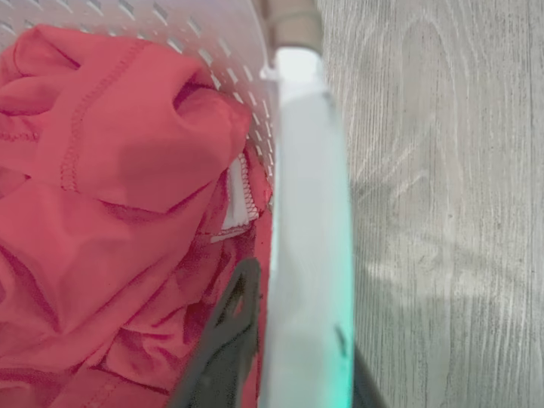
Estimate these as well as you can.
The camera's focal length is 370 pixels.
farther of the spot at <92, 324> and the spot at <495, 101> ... spot at <495, 101>
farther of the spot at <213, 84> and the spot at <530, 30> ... spot at <530, 30>
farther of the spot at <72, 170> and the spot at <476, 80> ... spot at <476, 80>
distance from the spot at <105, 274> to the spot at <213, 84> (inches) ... 3.3
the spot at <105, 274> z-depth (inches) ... 5.6
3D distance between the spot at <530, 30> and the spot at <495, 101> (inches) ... 2.2
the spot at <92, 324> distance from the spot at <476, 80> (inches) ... 10.4
